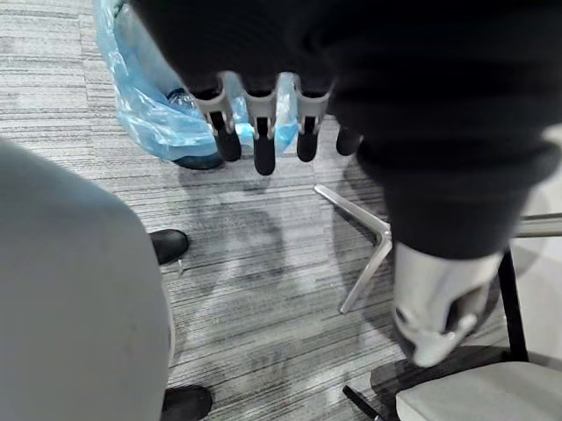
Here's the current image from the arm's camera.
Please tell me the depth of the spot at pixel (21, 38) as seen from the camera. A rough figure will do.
Maybe 47 centimetres.
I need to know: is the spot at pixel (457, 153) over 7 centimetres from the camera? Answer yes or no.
no
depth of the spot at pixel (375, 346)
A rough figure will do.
Close to 66 centimetres.
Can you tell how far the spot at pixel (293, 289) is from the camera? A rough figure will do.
Approximately 60 centimetres.
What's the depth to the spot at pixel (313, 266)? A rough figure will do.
Its depth is about 62 centimetres.
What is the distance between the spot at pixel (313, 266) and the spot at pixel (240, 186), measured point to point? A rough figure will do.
Just about 25 centimetres.
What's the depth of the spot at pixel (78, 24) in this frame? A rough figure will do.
I'd estimate 50 centimetres.
